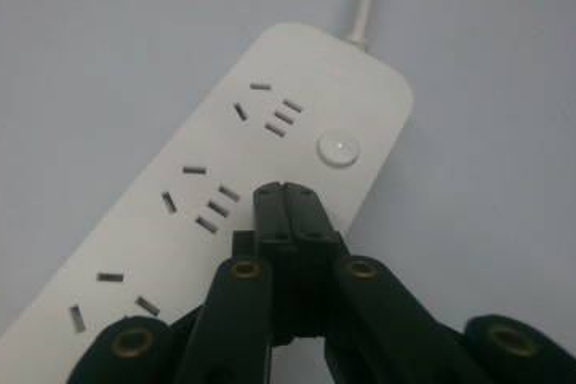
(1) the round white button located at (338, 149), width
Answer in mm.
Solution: Best guess: 14 mm.
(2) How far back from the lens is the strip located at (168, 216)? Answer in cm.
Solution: Close to 10.9 cm.
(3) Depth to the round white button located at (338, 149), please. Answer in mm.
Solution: Looks like 119 mm.
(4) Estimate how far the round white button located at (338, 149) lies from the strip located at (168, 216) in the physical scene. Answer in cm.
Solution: It comes to 6.1 cm.
